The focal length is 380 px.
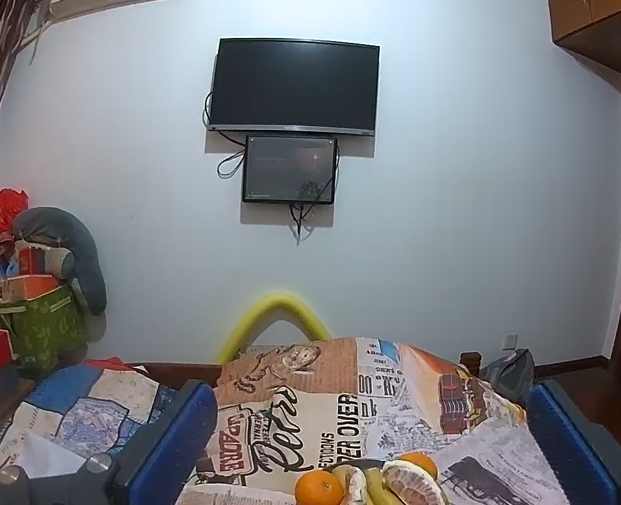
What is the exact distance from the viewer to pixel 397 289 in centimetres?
175.4

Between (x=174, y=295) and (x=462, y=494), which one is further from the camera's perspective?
(x=174, y=295)

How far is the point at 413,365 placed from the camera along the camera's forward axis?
86.7 cm

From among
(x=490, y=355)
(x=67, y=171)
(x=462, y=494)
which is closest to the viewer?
(x=462, y=494)

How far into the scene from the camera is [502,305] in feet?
5.946

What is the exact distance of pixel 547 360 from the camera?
190.5 centimetres

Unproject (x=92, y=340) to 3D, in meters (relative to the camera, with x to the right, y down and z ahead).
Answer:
(-1.138, 0.419, 1.668)

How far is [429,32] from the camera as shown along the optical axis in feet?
5.229

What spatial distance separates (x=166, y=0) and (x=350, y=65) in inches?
40.33

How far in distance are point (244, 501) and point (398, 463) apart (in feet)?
0.691

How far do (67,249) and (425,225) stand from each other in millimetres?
1675

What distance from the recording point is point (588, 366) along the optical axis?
193.0 centimetres

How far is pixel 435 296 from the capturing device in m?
1.775

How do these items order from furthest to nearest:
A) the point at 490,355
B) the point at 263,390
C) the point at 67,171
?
the point at 490,355 → the point at 67,171 → the point at 263,390

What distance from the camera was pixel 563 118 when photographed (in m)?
1.692

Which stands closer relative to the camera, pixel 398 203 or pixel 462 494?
pixel 462 494

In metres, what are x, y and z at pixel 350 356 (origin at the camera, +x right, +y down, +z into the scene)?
(0.093, 0.248, 0.875)

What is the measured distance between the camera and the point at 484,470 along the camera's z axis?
46.6 centimetres

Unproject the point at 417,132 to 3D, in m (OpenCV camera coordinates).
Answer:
(0.488, -0.574, 1.660)

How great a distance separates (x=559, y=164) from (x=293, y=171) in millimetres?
1456

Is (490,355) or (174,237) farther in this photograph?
(490,355)

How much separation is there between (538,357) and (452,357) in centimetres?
62.4

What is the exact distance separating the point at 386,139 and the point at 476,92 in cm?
55.4
